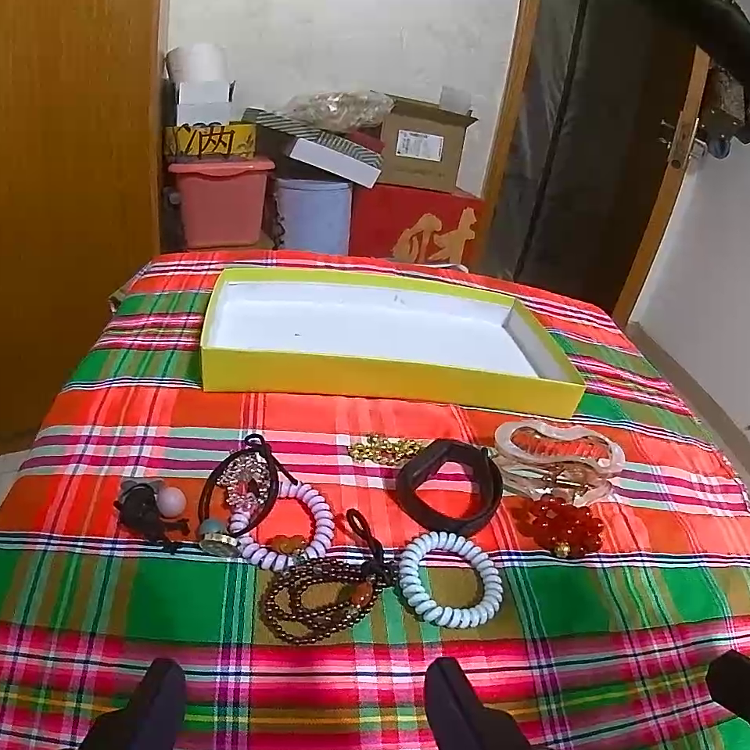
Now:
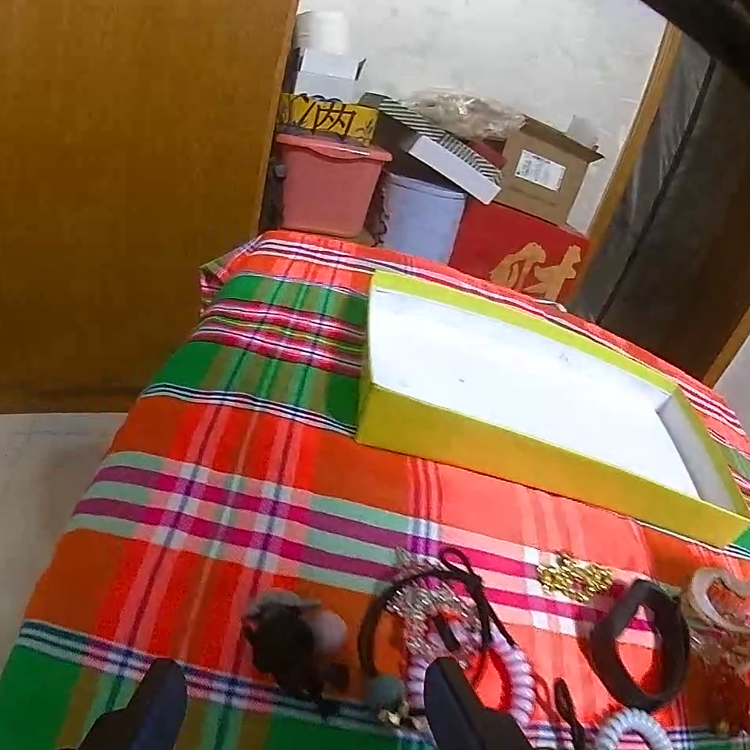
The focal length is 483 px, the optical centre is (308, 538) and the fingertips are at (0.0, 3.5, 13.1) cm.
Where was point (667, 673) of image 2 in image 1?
[478, 506]
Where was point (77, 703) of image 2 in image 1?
[20, 571]
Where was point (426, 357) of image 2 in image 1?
[269, 324]
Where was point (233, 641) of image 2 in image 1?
[115, 519]
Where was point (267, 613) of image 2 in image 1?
[127, 493]
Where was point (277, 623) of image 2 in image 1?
[131, 497]
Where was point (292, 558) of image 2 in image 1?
[155, 466]
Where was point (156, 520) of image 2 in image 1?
[68, 461]
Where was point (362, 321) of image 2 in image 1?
[208, 308]
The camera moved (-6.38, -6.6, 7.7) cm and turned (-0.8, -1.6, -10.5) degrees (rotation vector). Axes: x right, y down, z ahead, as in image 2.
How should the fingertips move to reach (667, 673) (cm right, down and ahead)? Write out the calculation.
Match in image 1: (478, 506)
Lens distortion: too large to triangulate
Depth by eye ~ 17.5 cm
Right of the camera ~ 17.0 cm
Down from the camera ~ 6.4 cm
From the fingertips = (right, down, depth) - fingertips = (17.0, 6.4, 17.5) - (0.0, 3.5, 13.1) = (17.0, 2.9, 4.4) cm
Would closing now pinch that exact spot? no
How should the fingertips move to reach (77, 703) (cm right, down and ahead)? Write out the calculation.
Match in image 1: (20, 571)
Lens distortion: too large to triangulate
Depth by eye ~ 13.7 cm
Right of the camera ~ -7.5 cm
Down from the camera ~ 5.3 cm
From the fingertips = (right, down, depth) - fingertips = (-7.5, 5.3, 13.7) - (0.0, 3.5, 13.1) = (-7.5, 1.8, 0.6) cm
Would closing now pinch that exact spot? no
